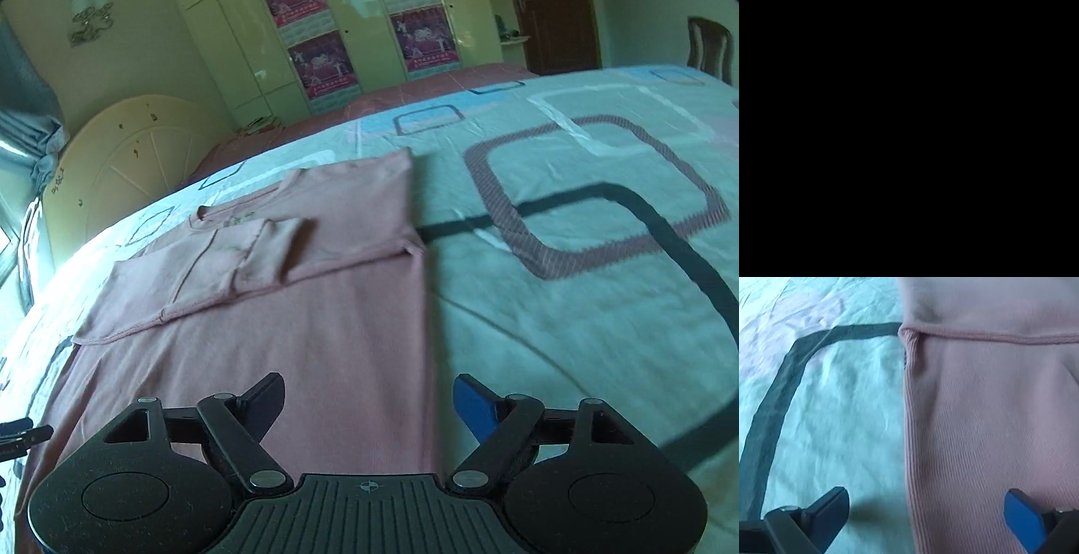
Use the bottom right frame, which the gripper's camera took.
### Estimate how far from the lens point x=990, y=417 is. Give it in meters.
It's roughly 0.201 m from the lens.

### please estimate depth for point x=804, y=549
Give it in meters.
About 0.075 m from the camera.

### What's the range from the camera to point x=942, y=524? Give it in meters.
Approximately 0.147 m.

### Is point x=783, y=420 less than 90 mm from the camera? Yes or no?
No

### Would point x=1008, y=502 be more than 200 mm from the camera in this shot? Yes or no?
No

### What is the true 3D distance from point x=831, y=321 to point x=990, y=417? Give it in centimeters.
I'd say 19.2 cm.

